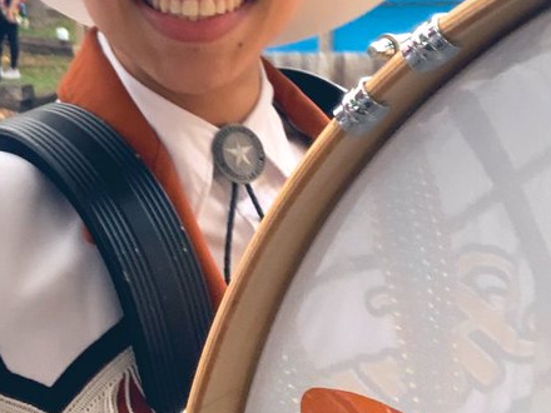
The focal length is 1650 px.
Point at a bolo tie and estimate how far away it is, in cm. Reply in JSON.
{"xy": [238, 173], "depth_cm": 78.2}
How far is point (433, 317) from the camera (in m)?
0.546
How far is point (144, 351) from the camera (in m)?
0.700
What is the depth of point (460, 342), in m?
0.538
